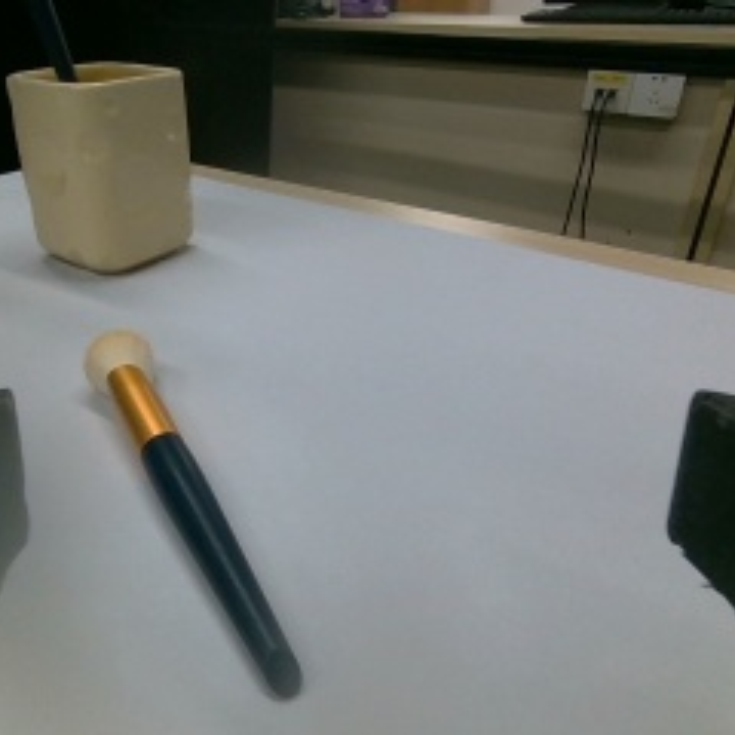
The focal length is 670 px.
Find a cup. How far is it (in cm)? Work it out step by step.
Position in the image: (99, 130)
Opposite edges: (27, 176), (188, 157)
Size in the image = √((188 − 27)² + (176 − 157)²) = 162 px
Actual size ≈ 9.4 cm
Distance = focal length × actual size / size in the image = 670 × 9.4 / 162 = 38.9 cm
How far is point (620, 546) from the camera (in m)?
0.20
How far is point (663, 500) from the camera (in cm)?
22.2
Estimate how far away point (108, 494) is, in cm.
22.9
